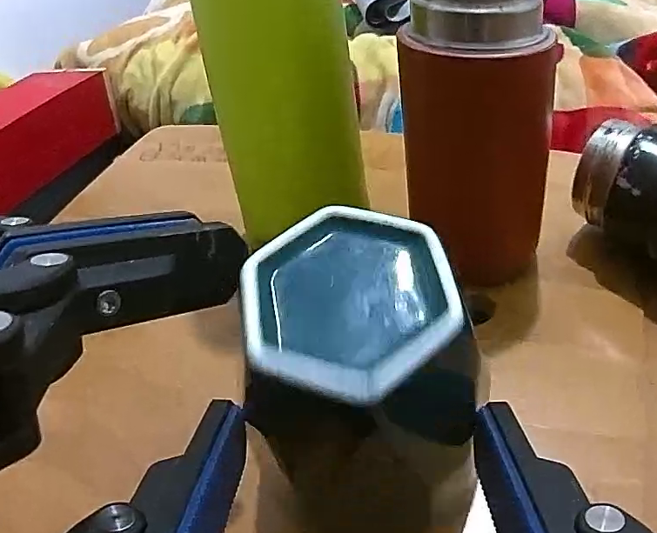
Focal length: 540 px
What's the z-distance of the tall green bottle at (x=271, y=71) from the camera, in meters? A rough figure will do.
Approx. 0.19 m
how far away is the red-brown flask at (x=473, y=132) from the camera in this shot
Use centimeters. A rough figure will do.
Approx. 18 cm
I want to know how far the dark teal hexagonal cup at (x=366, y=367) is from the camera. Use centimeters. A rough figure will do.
Approx. 10 cm
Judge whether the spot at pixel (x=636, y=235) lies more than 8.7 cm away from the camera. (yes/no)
Yes
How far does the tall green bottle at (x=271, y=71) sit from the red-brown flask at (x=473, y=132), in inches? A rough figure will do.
Approx. 3 in
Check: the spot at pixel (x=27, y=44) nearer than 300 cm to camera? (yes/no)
Yes
